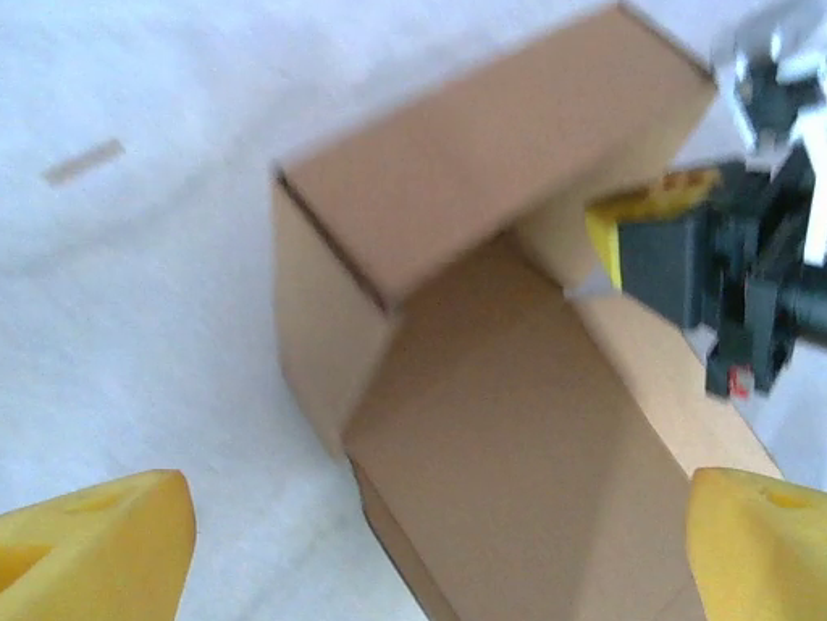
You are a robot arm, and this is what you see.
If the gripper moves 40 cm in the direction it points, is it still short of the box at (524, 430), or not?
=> no
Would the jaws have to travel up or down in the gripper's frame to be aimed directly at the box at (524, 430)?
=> down
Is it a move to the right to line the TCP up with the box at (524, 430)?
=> yes
